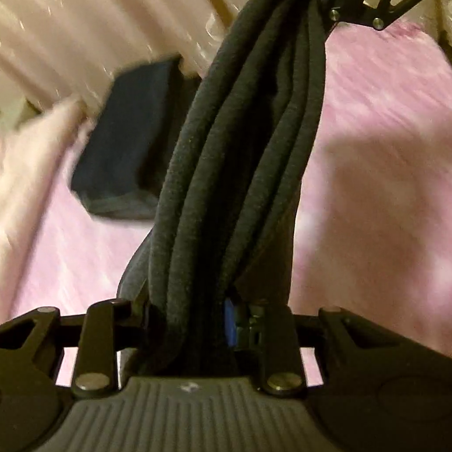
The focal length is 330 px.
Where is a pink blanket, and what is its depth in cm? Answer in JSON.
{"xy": [404, 240], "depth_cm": 37.6}
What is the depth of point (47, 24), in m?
1.150
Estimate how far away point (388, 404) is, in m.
0.047
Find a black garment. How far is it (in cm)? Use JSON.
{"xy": [123, 162], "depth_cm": 57.7}
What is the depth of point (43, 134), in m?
1.035
